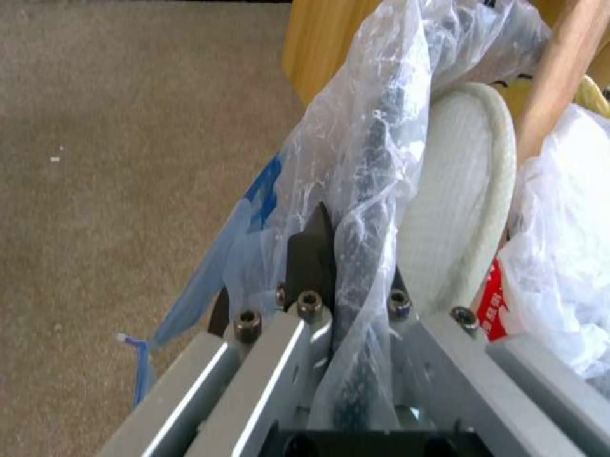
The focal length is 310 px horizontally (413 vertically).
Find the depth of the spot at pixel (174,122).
Around 582 millimeters
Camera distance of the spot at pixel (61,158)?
Around 478 millimeters
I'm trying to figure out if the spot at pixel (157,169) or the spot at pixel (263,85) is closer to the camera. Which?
The spot at pixel (157,169)
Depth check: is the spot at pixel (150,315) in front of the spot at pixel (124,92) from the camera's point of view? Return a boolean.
True
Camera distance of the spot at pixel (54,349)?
Around 360 millimeters
